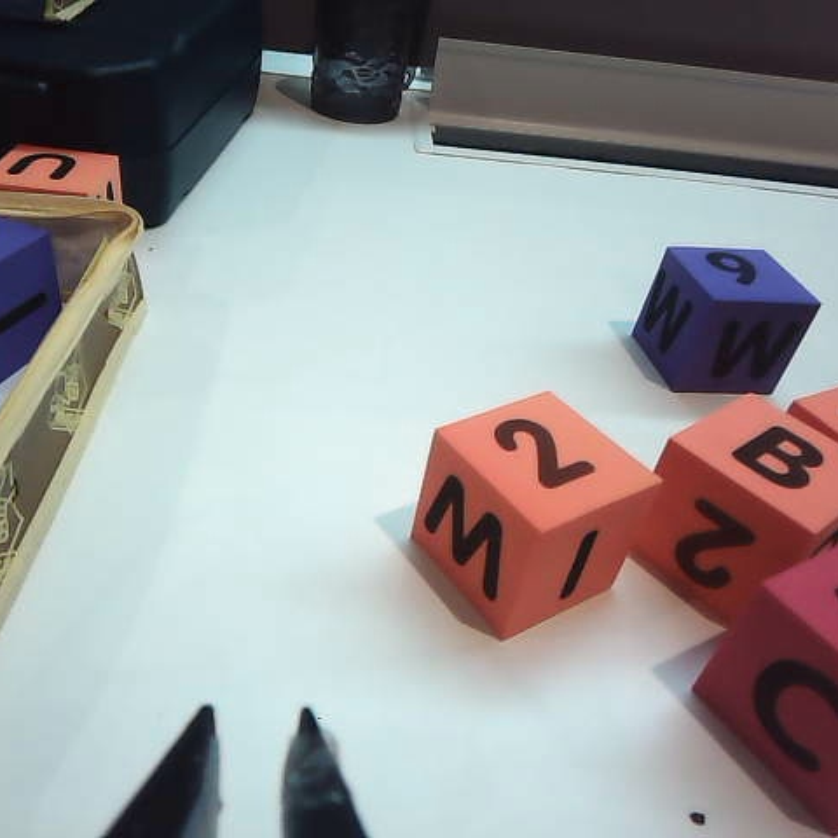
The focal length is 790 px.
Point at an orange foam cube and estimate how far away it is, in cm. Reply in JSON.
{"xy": [533, 501], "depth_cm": 22.9}
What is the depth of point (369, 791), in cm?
21.1
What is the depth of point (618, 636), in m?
0.258
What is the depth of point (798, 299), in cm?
34.7
